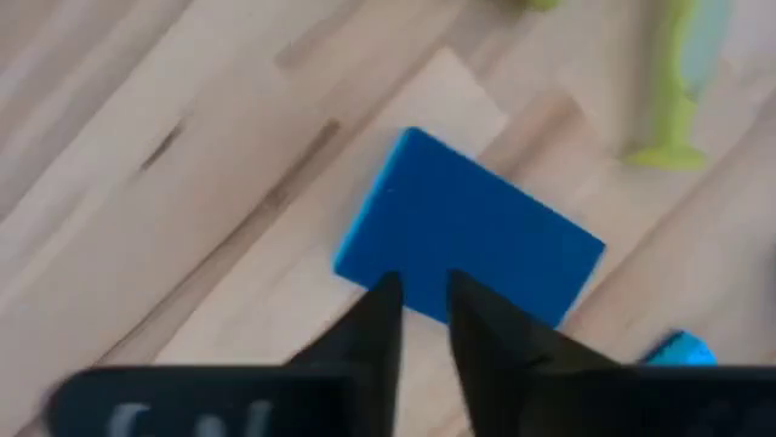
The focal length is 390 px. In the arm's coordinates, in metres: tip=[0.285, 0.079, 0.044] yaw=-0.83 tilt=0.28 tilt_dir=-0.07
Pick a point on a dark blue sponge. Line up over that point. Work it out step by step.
Dark blue sponge: at (445, 219)
Where the gripper would land: (395, 255)
Gap right in the picture ≈ 0.020 m
Gap up in the picture ≈ 0.013 m
Picture right, in the arm's axes = (cos(yaw), sin(yaw)) = (cos(-0.83), sin(-0.83)) = (0.675, -0.738)
Picture up, in the arm's axes = (-sin(yaw), cos(yaw)) = (0.738, 0.675)
Move = gap right × picture right + gap up × picture up = 0.020 × (0.675, -0.738) + 0.013 × (0.738, 0.675) = (0.023, -0.006) m
Goal = tip + move = (0.285, 0.079) + (0.023, -0.006) = (0.308, 0.073) m
Length of the move = √(0.023² + (-0.006)²) = 0.024 m
Lined up already (within 0.02 m)? 0.024 ≥ 0.02, so no
